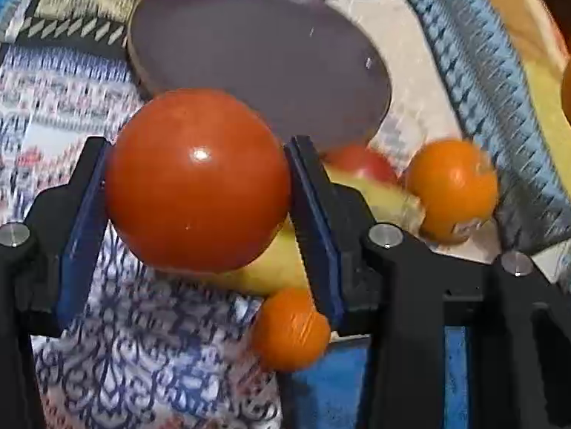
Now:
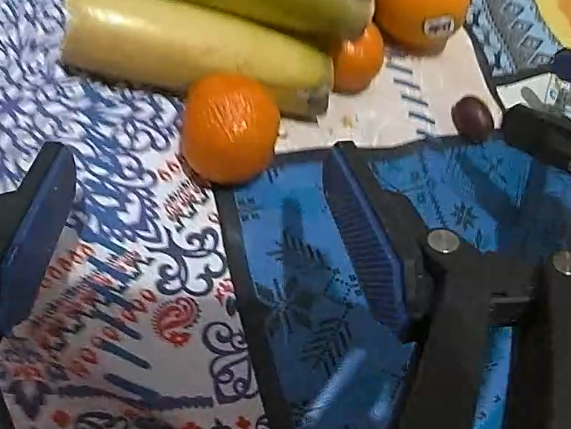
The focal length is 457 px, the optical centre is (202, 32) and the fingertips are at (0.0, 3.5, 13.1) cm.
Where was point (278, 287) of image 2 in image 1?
out of view
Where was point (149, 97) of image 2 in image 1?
[226, 297]
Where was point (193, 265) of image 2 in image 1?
[258, 428]
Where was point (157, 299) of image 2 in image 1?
out of view
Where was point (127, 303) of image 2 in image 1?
out of view
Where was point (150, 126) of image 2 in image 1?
[226, 322]
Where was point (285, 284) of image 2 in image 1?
out of view
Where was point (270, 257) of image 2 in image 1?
[316, 420]
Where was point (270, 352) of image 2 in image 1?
out of view
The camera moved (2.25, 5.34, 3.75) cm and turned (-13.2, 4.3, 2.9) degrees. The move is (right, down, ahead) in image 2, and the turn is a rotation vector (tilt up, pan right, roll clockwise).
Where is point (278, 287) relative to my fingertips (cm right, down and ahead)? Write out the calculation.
In image 1: out of view, so can't triangulate
Depth by eye: about 13.1 cm
Right of the camera: about 2.5 cm
Down from the camera: about 8.3 cm
Offset = (right, down, depth) - fingertips = (2.5, 8.3, 13.1) - (0.0, 3.5, 13.1) = (2.5, 4.8, 0.0) cm
Between the fingers? no
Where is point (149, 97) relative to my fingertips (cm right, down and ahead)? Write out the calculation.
In image 1: (226, 297)
Lens distortion: too large to triangulate
Depth by eye: about 17.8 cm
Right of the camera = (x - centre x) * depth / focal length = (149 - 202) * 17.8 / 457 = -2.1 cm
Down from the camera = (y - centre y) * depth / focal length = (97 - 32) * 17.8 / 457 = 2.5 cm
Offset = (right, down, depth) - fingertips = (-2.1, 2.5, 17.8) - (0.0, 3.5, 13.1) = (-2.1, -1.0, 4.7) cm
Between the fingers? no
